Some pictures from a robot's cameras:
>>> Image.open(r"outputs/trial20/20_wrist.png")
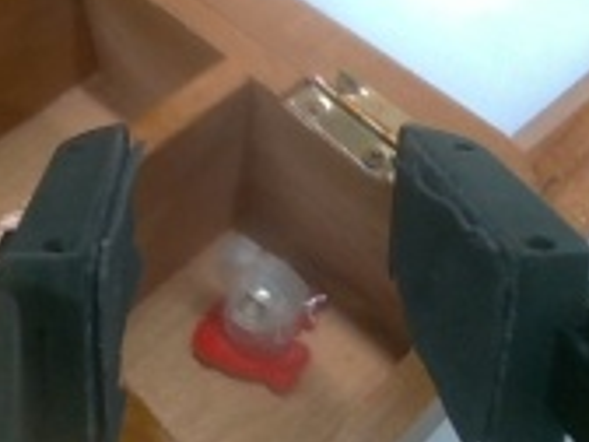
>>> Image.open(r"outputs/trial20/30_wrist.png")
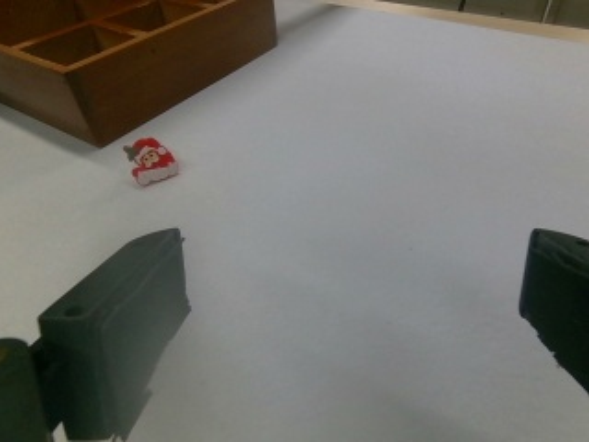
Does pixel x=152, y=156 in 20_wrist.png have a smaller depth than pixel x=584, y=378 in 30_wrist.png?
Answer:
Nope
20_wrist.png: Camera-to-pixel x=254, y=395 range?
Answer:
16.5 centimeters
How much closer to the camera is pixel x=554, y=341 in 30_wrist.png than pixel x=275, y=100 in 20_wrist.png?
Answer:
6.6 centimeters
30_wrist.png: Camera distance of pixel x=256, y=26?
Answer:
33.8 centimeters
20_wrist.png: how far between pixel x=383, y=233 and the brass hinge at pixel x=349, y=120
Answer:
2.2 centimeters
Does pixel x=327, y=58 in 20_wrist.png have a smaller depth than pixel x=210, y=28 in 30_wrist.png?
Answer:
Yep
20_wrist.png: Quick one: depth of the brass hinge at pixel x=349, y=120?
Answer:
14.4 centimeters
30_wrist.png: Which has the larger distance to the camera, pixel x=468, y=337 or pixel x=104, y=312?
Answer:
Pixel x=468, y=337
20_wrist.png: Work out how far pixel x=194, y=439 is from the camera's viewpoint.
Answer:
16.0 centimeters
